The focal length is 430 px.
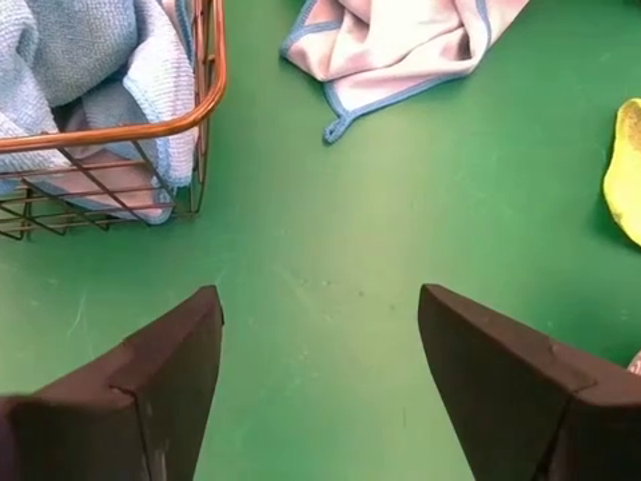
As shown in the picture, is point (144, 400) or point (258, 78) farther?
point (258, 78)

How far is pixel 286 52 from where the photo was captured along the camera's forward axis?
11.57 inches

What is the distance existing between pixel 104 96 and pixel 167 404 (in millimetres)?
196

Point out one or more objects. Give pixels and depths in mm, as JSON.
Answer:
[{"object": "basket", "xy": [51, 142], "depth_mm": 127}]

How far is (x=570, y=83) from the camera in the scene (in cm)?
31.0

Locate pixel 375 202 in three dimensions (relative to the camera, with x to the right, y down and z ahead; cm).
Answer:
(3.3, -2.3, 26.8)

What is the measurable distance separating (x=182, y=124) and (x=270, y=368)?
5.67 inches

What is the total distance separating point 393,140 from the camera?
28.3cm

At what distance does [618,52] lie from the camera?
32.2cm

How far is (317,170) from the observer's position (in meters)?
0.272

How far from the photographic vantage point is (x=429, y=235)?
0.263 meters

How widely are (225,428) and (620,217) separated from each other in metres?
0.254

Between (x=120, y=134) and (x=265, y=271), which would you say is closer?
(x=120, y=134)

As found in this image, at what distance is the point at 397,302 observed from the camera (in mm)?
247

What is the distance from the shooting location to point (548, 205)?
0.907 ft

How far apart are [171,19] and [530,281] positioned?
0.240 meters

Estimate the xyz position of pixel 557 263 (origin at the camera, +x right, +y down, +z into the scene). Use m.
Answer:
(0.136, 0.013, 0.263)

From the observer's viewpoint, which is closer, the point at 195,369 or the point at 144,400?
the point at 144,400
